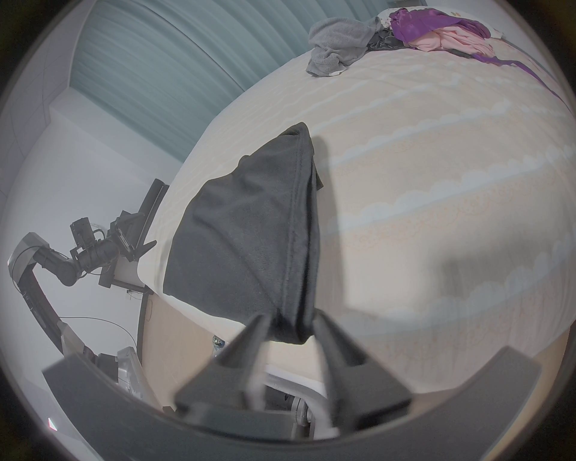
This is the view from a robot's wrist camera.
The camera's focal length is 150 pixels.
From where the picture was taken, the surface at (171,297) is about 26.1 cm away.
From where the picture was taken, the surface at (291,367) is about 10.0 cm away.
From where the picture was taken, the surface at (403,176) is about 10.3 cm away.
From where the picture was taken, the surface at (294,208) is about 14.7 cm away.
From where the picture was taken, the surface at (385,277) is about 8.6 cm away.
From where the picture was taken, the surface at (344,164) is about 14.3 cm away.
